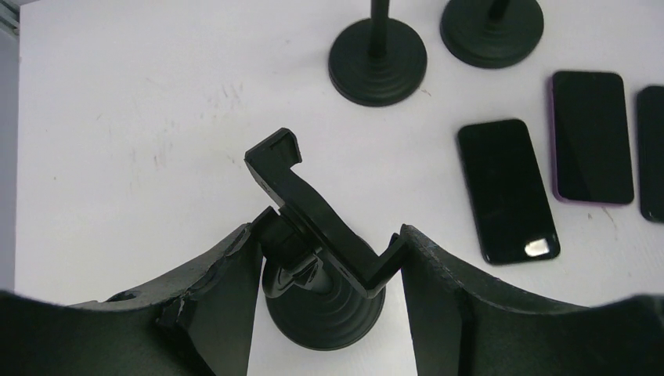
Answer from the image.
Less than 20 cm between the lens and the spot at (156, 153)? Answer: no
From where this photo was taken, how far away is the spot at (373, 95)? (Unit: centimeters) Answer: 37.4 cm or so.
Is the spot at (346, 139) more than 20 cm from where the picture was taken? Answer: yes
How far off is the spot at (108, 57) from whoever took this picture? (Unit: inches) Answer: It's 17.4 in away.
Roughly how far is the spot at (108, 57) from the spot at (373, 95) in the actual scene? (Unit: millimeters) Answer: Best guess: 356 mm.
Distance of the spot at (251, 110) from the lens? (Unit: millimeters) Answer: Roughly 399 mm from the viewpoint.
